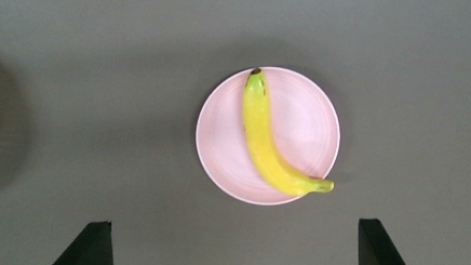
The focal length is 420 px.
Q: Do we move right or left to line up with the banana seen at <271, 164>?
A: Right.
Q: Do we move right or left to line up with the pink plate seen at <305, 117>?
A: Right.
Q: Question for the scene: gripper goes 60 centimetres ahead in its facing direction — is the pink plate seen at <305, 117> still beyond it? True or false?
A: False.
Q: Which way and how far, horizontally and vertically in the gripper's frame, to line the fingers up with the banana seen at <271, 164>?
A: 0.026 metres to the right, then 0.109 metres down.
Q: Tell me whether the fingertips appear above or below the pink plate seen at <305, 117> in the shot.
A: Below.
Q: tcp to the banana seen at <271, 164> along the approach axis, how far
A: 0.397 metres.
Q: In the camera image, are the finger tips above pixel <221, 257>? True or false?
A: True.
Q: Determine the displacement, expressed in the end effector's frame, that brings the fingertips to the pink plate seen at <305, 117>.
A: 0.074 metres to the right, then 0.048 metres down, then 0.418 metres forward.
